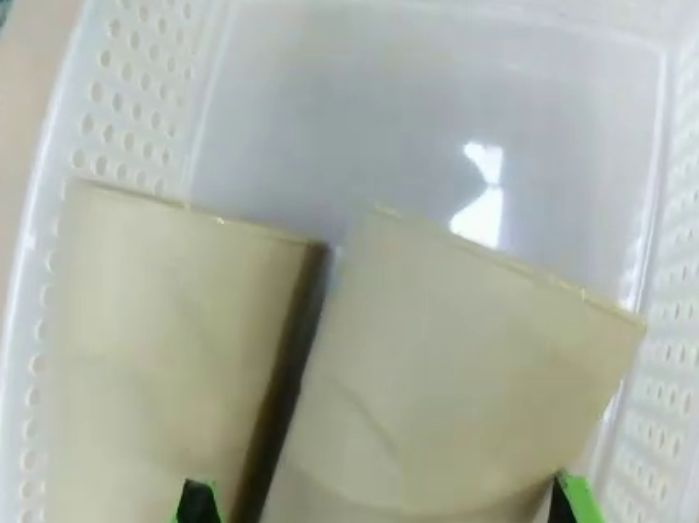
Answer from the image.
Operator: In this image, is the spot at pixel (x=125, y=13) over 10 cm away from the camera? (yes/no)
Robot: Yes.
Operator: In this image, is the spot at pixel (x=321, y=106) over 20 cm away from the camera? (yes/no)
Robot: Yes.
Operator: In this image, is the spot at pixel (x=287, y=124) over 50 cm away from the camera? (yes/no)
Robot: No.
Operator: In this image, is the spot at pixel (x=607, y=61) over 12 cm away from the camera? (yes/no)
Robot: Yes.
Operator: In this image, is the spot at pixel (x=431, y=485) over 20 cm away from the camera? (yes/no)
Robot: No.
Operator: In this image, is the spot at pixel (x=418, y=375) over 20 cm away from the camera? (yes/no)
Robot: No.
